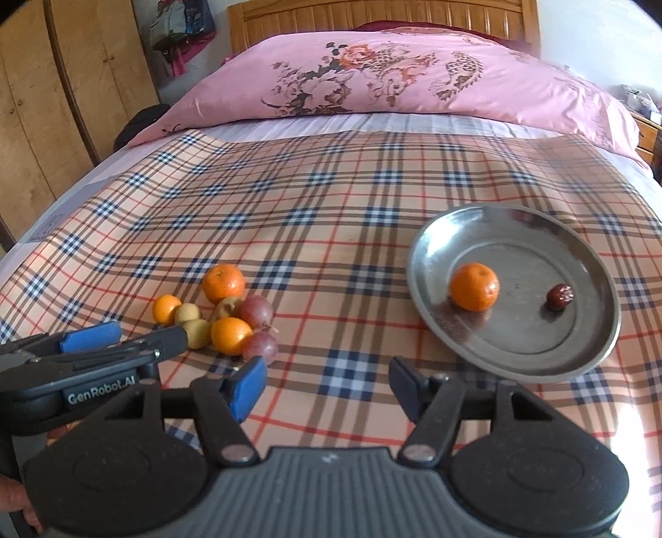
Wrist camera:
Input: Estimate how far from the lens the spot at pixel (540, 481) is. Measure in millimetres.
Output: I'd estimate 40 mm.
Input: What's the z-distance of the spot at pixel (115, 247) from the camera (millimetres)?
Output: Close to 412 mm.
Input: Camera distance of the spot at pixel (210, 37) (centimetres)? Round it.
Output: The camera is 153 cm from the spot at pixel (210, 37).
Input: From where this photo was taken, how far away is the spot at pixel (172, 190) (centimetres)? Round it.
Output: That's 52 cm.
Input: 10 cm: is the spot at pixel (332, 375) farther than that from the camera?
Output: yes
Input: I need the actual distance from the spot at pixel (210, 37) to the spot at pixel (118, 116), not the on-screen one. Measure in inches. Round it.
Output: 34 in or so.
